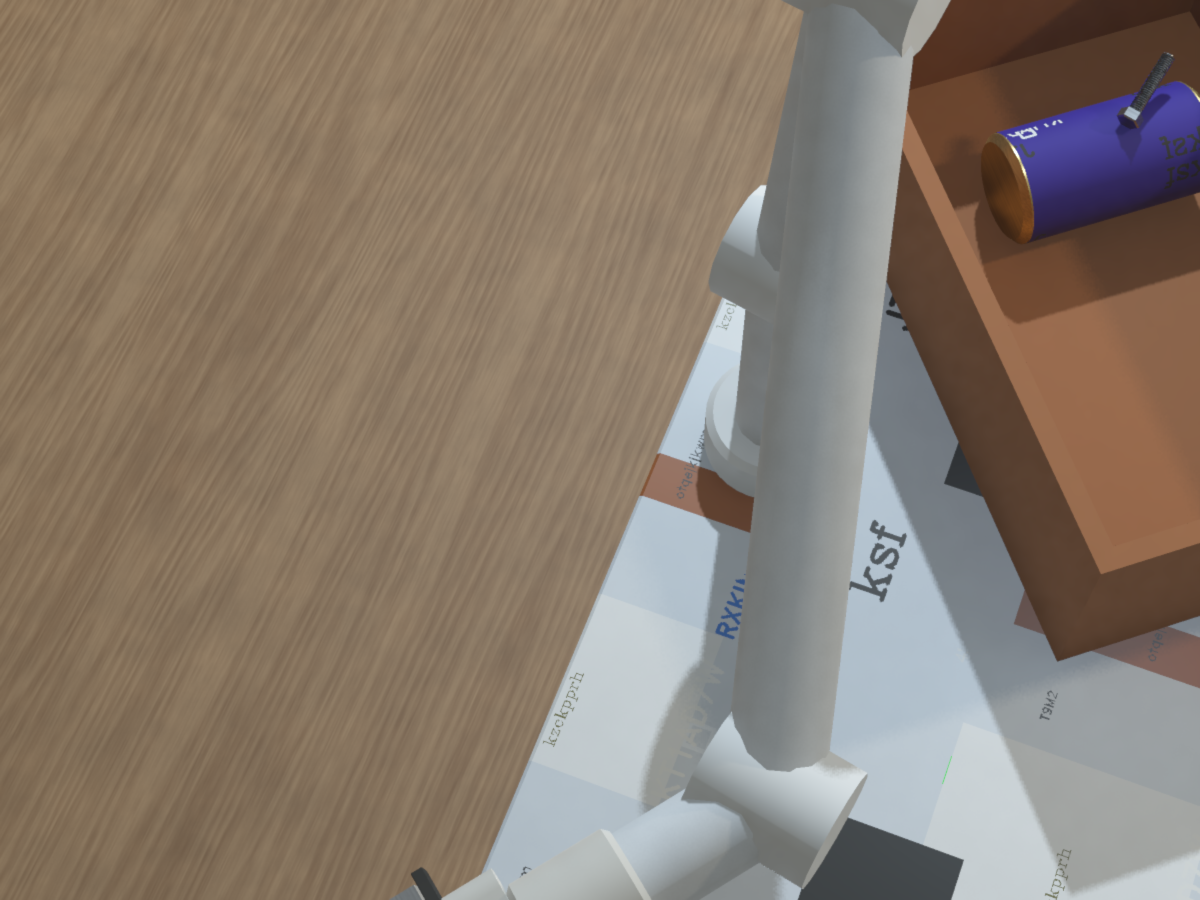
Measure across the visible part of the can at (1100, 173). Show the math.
Actual size ~ 6.5 cm
Endpoints: (1081, 108), (1113, 217)
Size in the image = sqrt((1113 - 1081)**2 + (217 - 108)**2) = 114 px
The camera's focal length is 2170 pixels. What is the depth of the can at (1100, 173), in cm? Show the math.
Distance from the camera = focal length * actual size / size in the image = 2170 * 6.5 / 114 = 123.7 cm
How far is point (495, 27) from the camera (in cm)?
226.9
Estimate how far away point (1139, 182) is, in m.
1.235
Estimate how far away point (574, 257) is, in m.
2.144
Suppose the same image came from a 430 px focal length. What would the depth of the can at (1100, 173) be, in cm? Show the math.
Distance from the camera = focal length * actual size / size in the image = 430 * 6.5 / 114 = 24.5 cm
